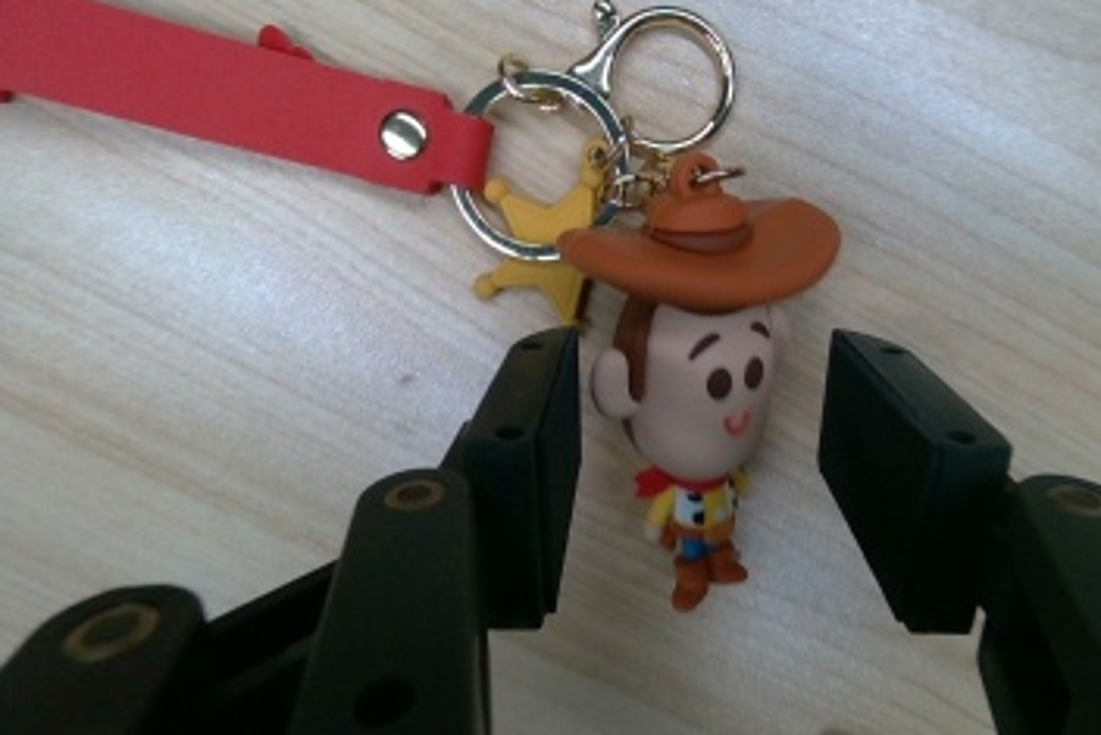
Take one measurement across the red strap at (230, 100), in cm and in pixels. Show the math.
Real span ≈ 1.5 cm
Endpoints: (221, 141), (243, 46)
Span in the image = √((243 − 221)² + (141 − 46)²) = 98 px
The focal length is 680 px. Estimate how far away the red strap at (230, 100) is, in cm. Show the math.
Depth = focal length × real span / span in the image = 680 × 1.5 / 98 = 10.4 cm
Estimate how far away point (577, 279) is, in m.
0.117
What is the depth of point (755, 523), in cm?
12.9
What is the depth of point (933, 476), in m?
0.072
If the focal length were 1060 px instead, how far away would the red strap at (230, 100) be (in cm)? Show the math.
Depth = focal length × real span / span in the image = 1060 × 1.5 / 98 = 16.2 cm
